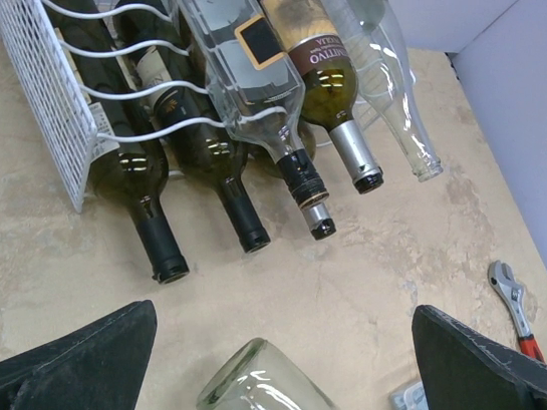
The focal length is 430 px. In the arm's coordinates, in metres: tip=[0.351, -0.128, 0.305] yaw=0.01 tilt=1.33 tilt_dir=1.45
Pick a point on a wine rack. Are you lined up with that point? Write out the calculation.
Wine rack: at (37, 49)
Going straight down, the gripper lands at: (135, 396)
Gap right in the picture ≈ -0.133 m
Gap up in the picture ≈ 0.229 m
Picture right, in the arm's axes = (cos(yaw), sin(yaw)) = (cos(0.01), sin(0.01)) = (1.000, 0.010)
Picture up, in the arm's axes = (-sin(yaw), cos(yaw)) = (-0.010, 1.000)
Move = gap right × picture right + gap up × picture up = -0.133 × (1.000, 0.010) + 0.229 × (-0.010, 1.000) = (-0.135, 0.228) m
New position = tip + move = (0.351, -0.128) + (-0.135, 0.228) = (0.216, 0.100) m
Distance to move = √((-0.135)² + 0.228²) = 0.265 m
Lined up (within 0.02 m)? 0.265 ≥ 0.02, so no
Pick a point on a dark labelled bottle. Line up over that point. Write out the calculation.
Dark labelled bottle: at (303, 26)
Going straight down, the gripper lands at: (135, 396)
Gap right in the picture ≈ 0.064 m
Gap up in the picture ≈ 0.310 m
Picture right, in the arm's axes = (cos(yaw), sin(yaw)) = (cos(0.01), sin(0.01)) = (1.000, 0.010)
Picture up, in the arm's axes = (-sin(yaw), cos(yaw)) = (-0.010, 1.000)
Move = gap right × picture right + gap up × picture up = 0.064 × (1.000, 0.010) + 0.310 × (-0.010, 1.000) = (0.061, 0.311) m
New position = tip + move = (0.351, -0.128) + (0.061, 0.311) = (0.412, 0.183) m
Distance to move = √(0.061² + 0.311²) = 0.317 m
Already lined up (within 0.02 m)? 0.317 ≥ 0.02, so no
